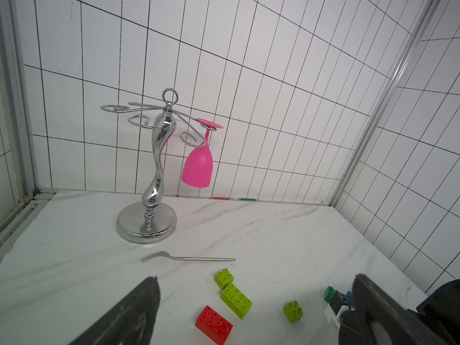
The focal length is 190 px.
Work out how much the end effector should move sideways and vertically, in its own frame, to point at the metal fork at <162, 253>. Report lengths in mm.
Shift 214mm left and 282mm down.
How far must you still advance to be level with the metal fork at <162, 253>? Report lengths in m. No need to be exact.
Something like 0.27m.
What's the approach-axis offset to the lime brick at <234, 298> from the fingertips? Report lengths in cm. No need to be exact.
19cm.
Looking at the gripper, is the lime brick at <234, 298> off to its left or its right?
Should be left.
